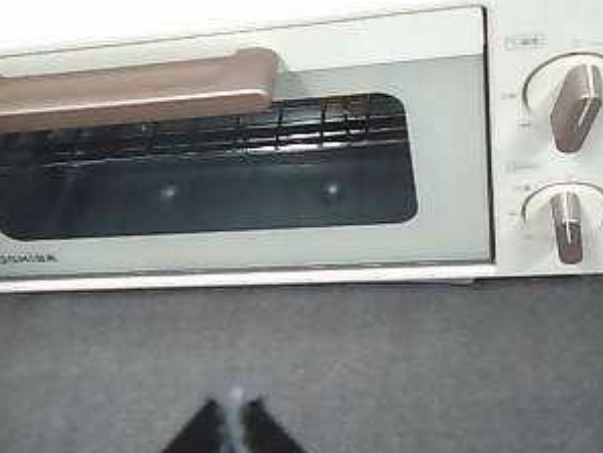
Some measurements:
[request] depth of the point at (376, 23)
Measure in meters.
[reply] 0.348 m
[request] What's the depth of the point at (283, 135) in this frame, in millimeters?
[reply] 429 mm
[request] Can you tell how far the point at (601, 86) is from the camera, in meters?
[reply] 0.363 m
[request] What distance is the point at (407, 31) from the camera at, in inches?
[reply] 13.8 in
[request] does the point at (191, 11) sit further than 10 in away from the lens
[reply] Yep
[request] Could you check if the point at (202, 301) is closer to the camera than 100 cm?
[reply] Yep
